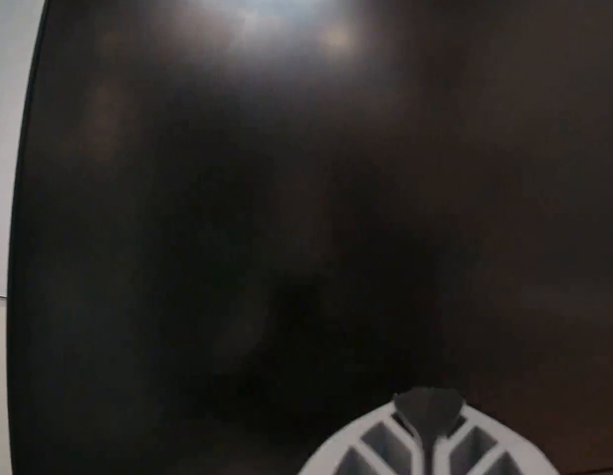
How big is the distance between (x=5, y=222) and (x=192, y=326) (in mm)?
1577

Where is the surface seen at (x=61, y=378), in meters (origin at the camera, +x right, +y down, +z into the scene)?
(-0.074, 0.041, 0.148)

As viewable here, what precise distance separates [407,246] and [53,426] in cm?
12.1

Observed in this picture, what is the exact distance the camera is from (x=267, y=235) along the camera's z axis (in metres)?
0.15

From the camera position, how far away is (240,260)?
15.3 cm

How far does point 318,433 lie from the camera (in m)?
0.15

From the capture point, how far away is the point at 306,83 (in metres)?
0.16

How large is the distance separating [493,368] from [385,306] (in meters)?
0.04

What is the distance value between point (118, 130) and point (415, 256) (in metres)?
0.10

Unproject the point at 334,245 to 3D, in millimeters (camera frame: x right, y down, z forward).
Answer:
(8, 2, 154)

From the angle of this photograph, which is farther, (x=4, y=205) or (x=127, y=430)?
(x=4, y=205)

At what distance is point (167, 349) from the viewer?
0.15 meters

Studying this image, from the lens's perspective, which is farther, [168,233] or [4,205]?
[4,205]

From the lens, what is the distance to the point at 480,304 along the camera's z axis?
0.15 m

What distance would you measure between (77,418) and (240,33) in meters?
0.13

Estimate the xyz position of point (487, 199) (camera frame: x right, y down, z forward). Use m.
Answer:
(0.060, -0.014, 0.157)

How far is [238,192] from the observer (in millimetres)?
156

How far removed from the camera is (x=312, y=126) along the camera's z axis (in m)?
0.16

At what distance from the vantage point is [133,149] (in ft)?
0.51

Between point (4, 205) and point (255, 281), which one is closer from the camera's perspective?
point (255, 281)

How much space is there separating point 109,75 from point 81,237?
5.0 cm
